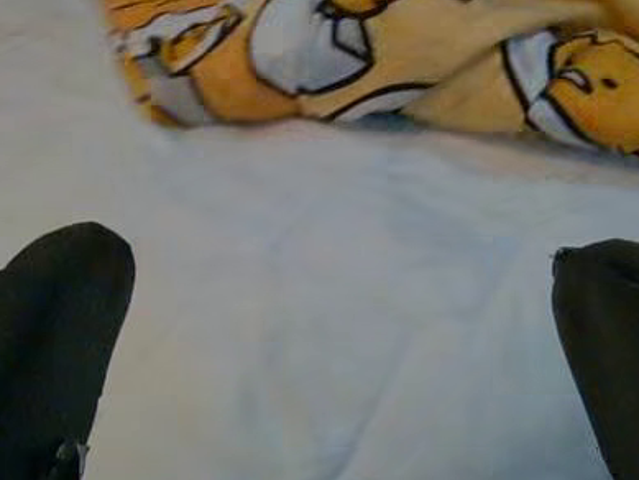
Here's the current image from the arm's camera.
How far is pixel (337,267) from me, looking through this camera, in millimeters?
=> about 389 mm
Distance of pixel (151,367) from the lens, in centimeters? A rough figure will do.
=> about 35 cm
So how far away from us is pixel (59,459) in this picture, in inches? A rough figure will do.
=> about 3 in
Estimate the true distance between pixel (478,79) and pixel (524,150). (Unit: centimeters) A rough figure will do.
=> about 6 cm
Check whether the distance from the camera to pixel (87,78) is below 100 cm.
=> yes
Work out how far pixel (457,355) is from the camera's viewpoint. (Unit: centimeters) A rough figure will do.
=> about 35 cm
